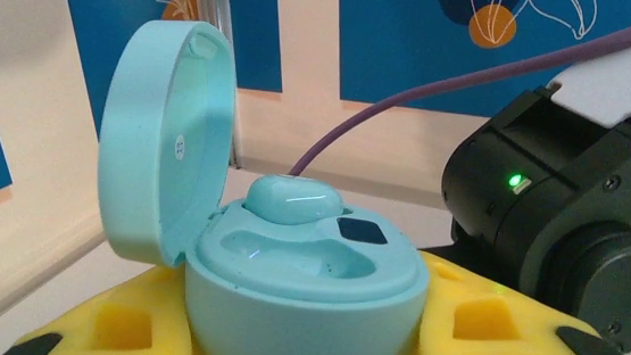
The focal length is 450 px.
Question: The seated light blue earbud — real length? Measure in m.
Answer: 0.019 meters

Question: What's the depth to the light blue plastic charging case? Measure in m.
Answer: 0.060 meters

